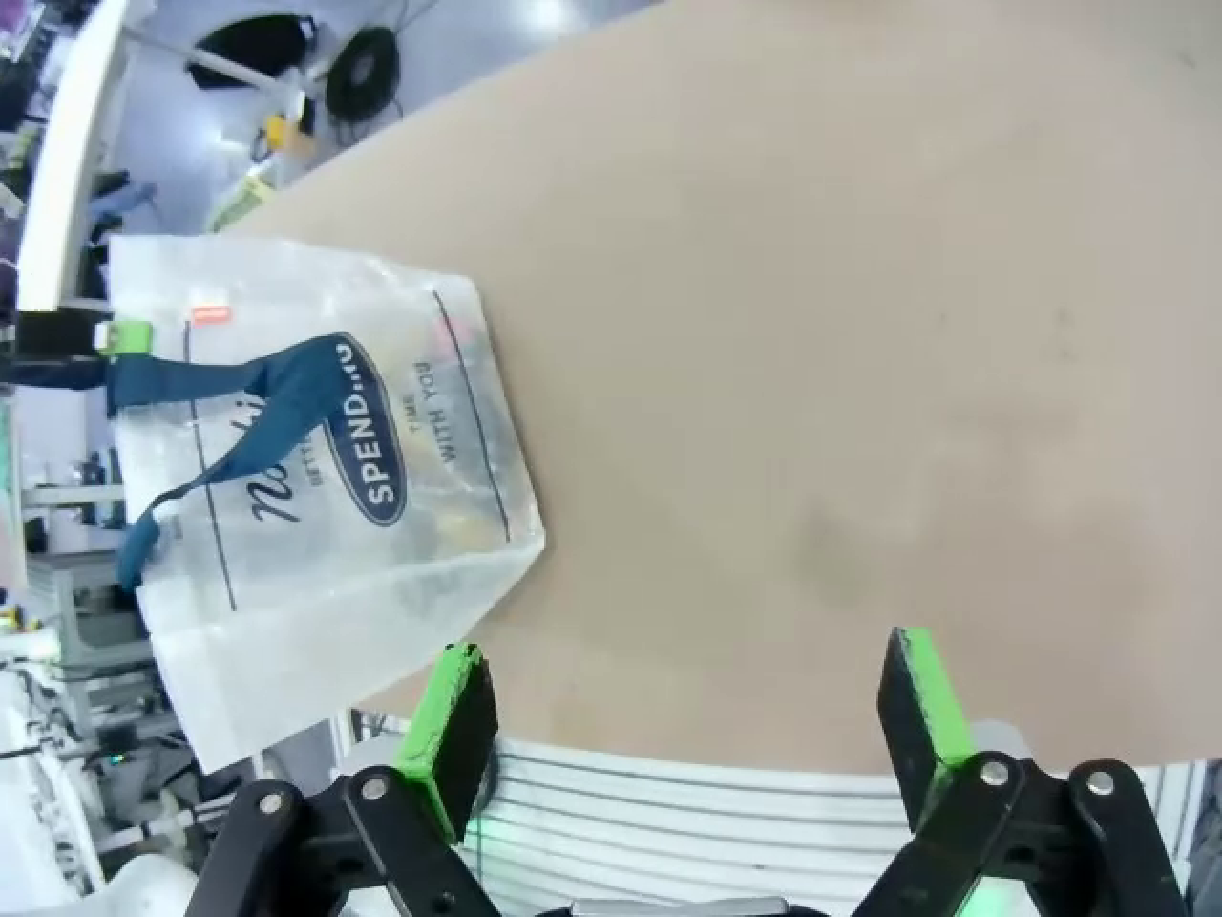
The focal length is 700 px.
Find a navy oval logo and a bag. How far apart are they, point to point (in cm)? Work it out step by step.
Navy oval logo: at (363, 438), depth ≈ 37.0 cm
Bag: at (333, 497), depth ≈ 35.1 cm
Offset across the image ≈ 3.4 cm
Depth offset = 37.0 - 35.1 = 1.9 cm
Distance = sqrt(offset across the image^2 + depth offset^2) = sqrt(3.4^2 + 1.9^2) = 3.9 cm
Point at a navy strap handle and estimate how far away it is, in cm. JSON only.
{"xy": [302, 386], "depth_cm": 34.6}
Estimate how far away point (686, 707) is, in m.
0.426
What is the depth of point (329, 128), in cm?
206.9
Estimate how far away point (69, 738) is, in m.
1.745
